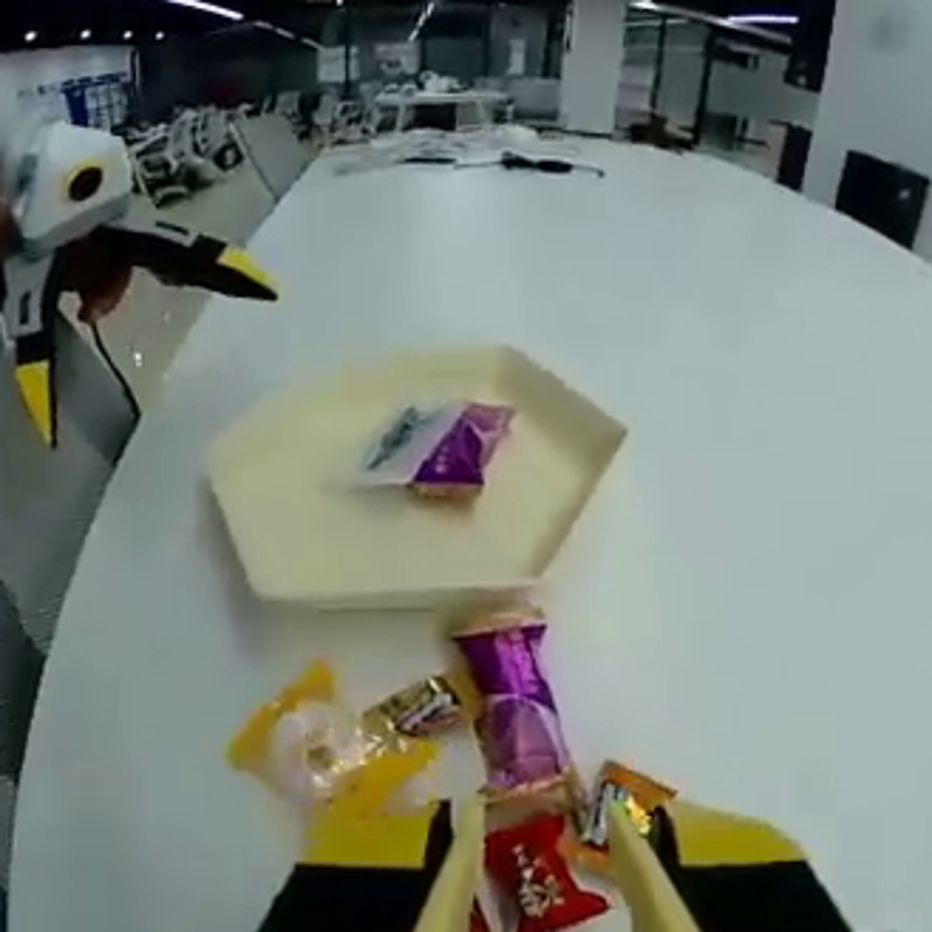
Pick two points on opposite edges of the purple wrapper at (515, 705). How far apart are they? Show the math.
Real size ~ 2.7 cm
Edges: (482, 712), (554, 698)
Apparent size = sqrt((554 - 482)**2 + (712 - 698)**2) = 73 px
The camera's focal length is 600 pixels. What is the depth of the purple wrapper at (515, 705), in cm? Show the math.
Depth = focal length * real size / apparent size = 600 * 2.7 / 73 = 22.2 cm
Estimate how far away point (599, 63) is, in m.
4.523
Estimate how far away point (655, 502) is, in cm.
31.9
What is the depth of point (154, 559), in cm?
26.2
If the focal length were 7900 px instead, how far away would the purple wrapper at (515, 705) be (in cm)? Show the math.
Depth = focal length * real size / apparent size = 7900 * 2.7 / 73 = 292.2 cm
